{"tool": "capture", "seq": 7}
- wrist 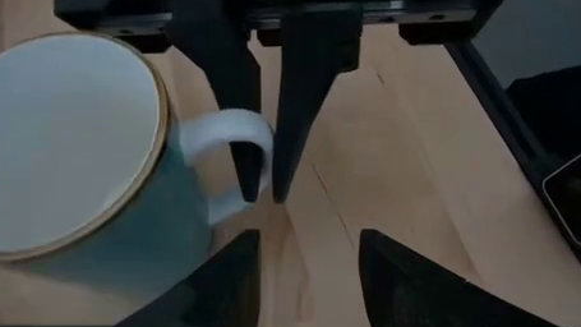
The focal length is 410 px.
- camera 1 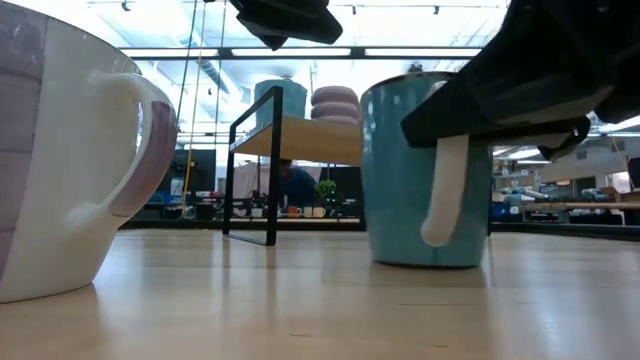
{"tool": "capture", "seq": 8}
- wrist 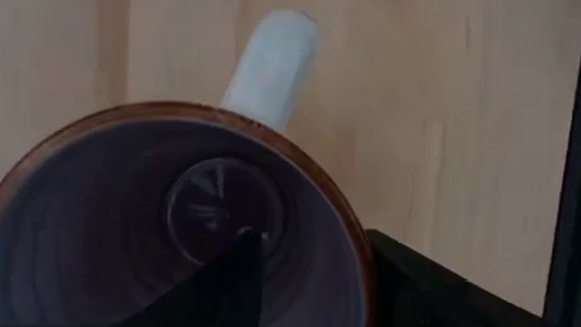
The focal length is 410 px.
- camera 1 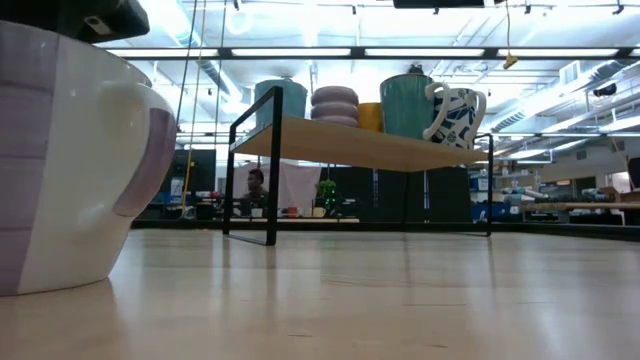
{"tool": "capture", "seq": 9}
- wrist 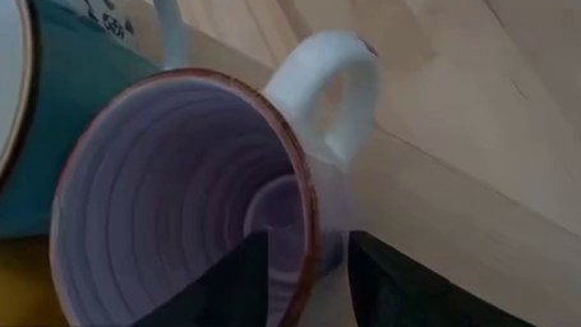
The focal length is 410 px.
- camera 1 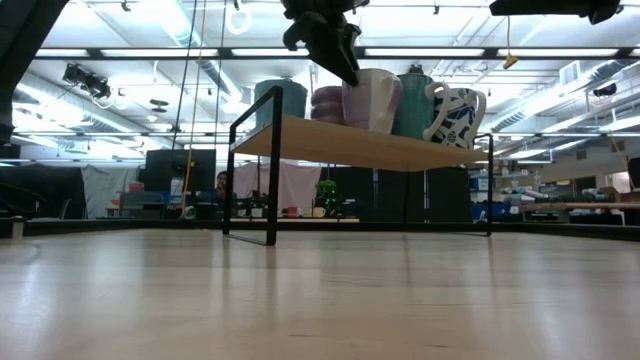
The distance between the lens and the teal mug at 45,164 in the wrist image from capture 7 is 0.133 meters.
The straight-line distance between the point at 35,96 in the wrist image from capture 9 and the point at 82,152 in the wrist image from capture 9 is 0.021 meters.
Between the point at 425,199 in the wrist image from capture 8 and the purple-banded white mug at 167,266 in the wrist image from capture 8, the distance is 0.118 meters.
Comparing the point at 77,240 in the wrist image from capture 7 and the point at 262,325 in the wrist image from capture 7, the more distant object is the point at 262,325 in the wrist image from capture 7.
